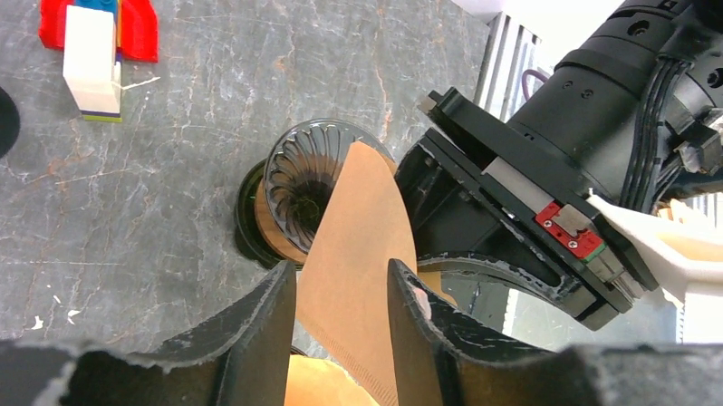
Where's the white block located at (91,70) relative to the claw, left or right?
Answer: Easy: left.
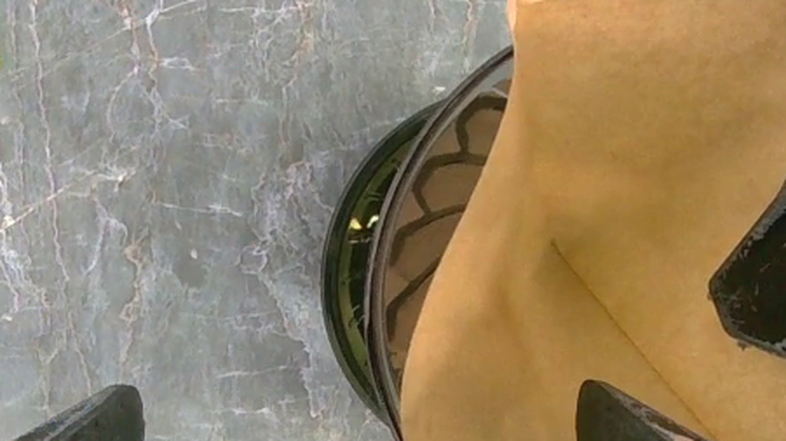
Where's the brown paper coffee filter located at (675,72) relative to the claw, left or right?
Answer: Easy: right.
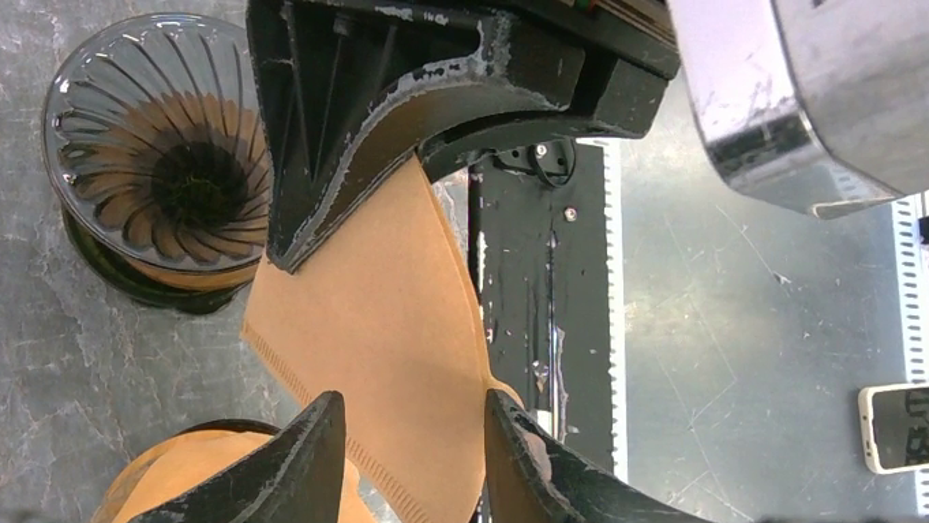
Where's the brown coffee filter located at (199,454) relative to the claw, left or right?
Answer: Easy: left.
